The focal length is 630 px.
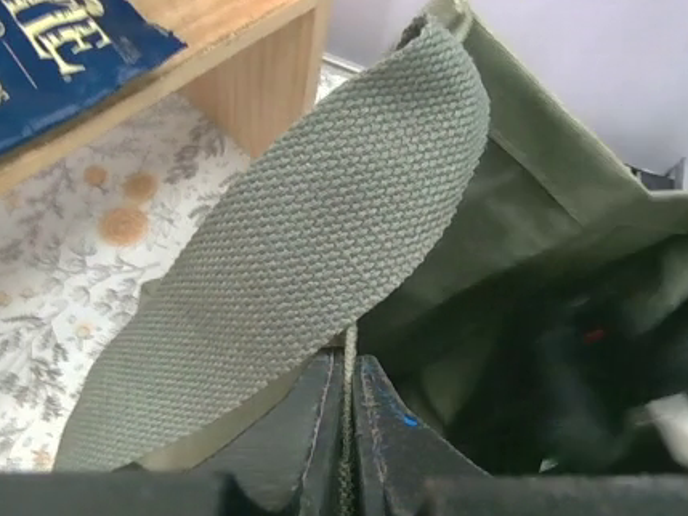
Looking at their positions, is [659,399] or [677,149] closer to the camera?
[659,399]

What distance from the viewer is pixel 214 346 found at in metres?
0.14

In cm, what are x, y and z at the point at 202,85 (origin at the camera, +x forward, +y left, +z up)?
(55.5, 12.2, 14.9)

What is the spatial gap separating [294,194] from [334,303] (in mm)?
25

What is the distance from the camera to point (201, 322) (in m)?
0.14

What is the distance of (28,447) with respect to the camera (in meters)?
0.43

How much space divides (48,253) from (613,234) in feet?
1.40

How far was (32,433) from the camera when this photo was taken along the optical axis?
1.423ft

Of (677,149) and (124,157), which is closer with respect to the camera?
(124,157)

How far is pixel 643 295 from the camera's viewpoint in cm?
24.3

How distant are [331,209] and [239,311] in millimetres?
31

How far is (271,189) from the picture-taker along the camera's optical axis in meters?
0.14

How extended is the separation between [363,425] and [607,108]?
0.63m

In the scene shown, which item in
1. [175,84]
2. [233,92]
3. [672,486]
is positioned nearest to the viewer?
[672,486]

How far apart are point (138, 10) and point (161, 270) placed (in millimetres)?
220

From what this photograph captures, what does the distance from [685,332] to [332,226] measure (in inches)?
5.54

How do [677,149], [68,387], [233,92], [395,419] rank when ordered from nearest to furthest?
[395,419]
[68,387]
[233,92]
[677,149]

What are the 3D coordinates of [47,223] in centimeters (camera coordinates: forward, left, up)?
(51.2, 24.0, 2.8)

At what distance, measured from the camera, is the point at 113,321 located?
48.2 centimetres

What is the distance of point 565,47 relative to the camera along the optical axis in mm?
597

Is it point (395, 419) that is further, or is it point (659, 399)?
point (659, 399)

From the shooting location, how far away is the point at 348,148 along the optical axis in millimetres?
135

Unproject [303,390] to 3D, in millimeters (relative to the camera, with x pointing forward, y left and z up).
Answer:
(113, 7, -24)
